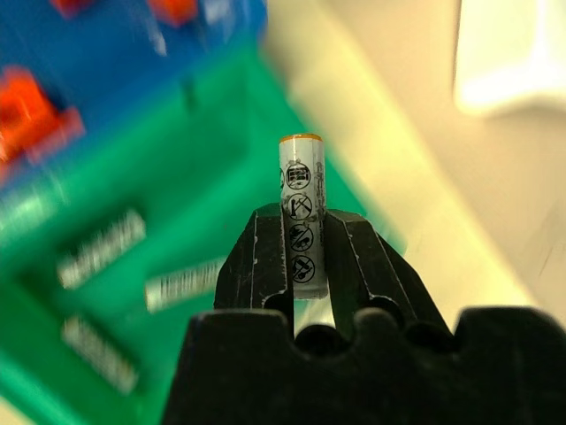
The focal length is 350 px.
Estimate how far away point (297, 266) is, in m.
0.10
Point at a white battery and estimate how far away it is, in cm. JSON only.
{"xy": [302, 150], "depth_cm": 10.5}
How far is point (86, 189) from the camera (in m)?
0.15
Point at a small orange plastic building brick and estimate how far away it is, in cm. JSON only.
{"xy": [30, 119], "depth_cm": 16.3}
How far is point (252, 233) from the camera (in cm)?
8.1
